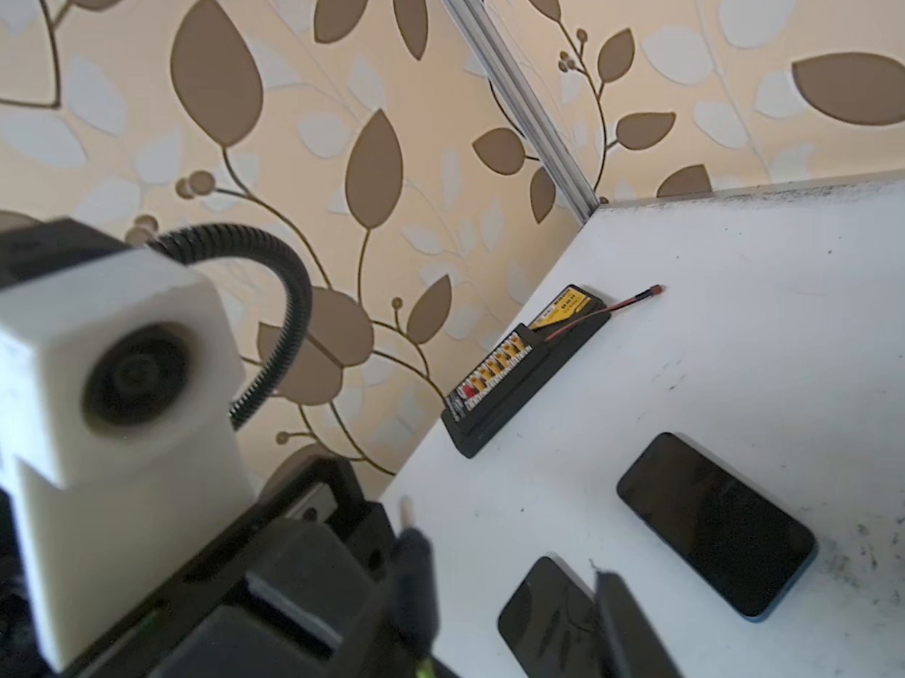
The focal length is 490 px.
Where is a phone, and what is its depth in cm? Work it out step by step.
Location: (733, 534)
Edges: (683, 559), (746, 484)
Span in the image = sqrt((746 - 683)^2 + (559 - 484)^2) = 98 px
True span: about 7.2 cm
Distance = focal length * true span / span in the image = 490 * 7.2 / 98 = 36.0 cm
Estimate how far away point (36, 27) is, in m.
0.49
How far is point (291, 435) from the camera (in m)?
0.68
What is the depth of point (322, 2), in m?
0.62
